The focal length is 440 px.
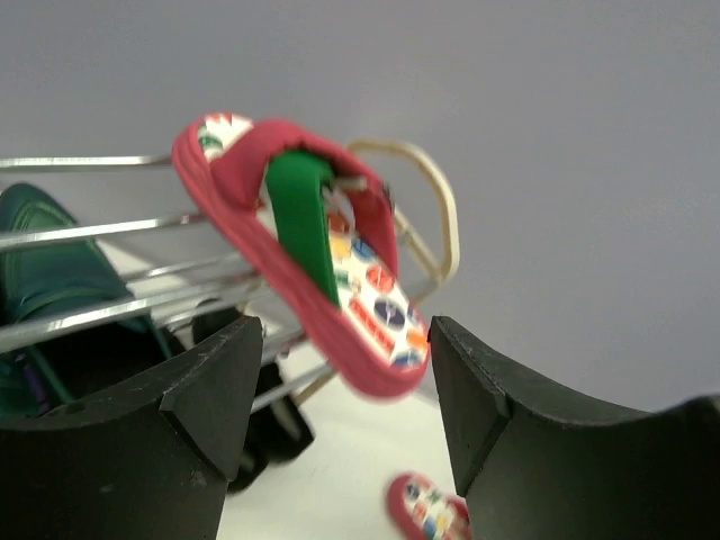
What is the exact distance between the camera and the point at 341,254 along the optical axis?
0.322 metres

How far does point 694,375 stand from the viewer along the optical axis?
27.53 inches

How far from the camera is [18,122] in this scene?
540mm

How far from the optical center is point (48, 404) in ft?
0.875

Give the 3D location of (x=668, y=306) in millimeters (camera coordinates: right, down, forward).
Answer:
(424, 42, 605)

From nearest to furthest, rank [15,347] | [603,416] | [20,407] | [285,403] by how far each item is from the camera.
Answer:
[603,416] → [15,347] → [20,407] → [285,403]

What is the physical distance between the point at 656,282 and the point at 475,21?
414 millimetres

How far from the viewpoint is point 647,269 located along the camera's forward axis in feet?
1.851

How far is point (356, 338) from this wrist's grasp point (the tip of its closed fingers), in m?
0.134

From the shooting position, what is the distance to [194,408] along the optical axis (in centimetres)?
9.2

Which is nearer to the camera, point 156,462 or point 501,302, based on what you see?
point 156,462

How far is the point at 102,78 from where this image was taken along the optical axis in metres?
0.488

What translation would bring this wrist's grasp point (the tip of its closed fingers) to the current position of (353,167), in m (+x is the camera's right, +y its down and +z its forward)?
(-0.001, -0.090, 0.148)

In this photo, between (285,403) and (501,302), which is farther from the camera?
(501,302)

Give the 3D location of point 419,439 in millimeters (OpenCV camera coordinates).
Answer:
(96, 282, 758)

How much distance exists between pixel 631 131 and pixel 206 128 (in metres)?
0.411

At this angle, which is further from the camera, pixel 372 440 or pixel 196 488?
pixel 372 440

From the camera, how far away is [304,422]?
1.842 ft

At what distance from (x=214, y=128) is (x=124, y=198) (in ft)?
1.168

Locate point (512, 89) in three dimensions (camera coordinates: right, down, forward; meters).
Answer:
(0.149, -0.186, 0.437)

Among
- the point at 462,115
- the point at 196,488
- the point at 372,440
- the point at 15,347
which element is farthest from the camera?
the point at 372,440

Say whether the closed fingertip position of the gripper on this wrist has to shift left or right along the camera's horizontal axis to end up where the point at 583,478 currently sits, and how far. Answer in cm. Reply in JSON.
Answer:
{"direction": "right", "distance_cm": 3.3}

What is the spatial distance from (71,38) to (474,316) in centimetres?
60.8

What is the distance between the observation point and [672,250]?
0.539 m

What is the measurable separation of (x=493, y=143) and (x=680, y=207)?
0.230 metres

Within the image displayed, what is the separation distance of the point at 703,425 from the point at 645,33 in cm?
47.6

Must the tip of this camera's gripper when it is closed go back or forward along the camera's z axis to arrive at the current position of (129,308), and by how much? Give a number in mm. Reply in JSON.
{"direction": "forward", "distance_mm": 108}
